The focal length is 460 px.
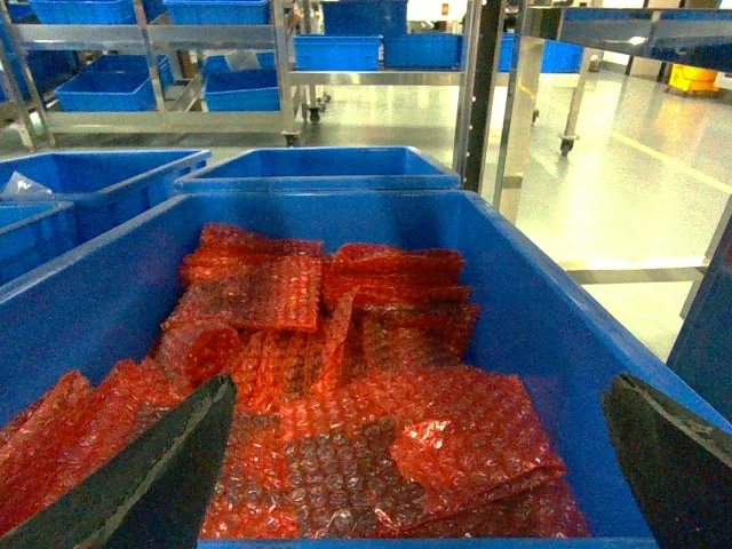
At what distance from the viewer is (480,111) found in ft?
2.545

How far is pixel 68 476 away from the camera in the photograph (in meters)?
0.208

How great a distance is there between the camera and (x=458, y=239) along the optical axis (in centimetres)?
53.6

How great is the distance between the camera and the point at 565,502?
0.232m

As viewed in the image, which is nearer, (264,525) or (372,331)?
(264,525)

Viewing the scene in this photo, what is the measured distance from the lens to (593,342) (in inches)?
9.00

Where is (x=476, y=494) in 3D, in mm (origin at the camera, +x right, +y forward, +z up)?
(50, 223, -104)

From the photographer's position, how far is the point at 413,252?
0.475 meters

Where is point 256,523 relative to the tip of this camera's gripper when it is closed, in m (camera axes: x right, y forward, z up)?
(-0.065, 0.113, -0.090)

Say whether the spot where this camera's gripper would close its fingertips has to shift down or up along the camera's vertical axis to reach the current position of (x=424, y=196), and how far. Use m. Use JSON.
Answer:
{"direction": "up", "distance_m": 0.125}

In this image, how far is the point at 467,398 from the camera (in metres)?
0.274

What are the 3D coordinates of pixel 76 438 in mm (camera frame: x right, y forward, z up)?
(-153, 232, -80)

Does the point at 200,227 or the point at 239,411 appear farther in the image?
the point at 200,227

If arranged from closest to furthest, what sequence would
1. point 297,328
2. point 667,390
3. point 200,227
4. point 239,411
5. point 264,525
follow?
point 667,390, point 264,525, point 239,411, point 297,328, point 200,227

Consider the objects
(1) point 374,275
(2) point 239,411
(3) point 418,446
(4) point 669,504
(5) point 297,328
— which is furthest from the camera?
(1) point 374,275

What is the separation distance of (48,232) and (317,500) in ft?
1.371

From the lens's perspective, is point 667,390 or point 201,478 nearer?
point 201,478

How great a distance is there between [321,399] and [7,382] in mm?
178

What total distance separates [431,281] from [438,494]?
0.881ft

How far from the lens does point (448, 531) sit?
0.703 feet

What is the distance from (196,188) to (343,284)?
0.231 m

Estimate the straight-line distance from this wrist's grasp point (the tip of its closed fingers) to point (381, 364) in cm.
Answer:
27.1

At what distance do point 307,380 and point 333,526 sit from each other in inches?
5.09

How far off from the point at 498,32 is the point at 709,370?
0.667 m

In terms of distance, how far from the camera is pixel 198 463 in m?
0.082

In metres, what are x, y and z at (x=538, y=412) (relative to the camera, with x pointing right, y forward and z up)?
(0.104, 0.293, -0.083)

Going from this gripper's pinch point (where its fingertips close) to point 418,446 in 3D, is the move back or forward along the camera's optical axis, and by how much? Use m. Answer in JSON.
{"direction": "forward", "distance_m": 0.146}
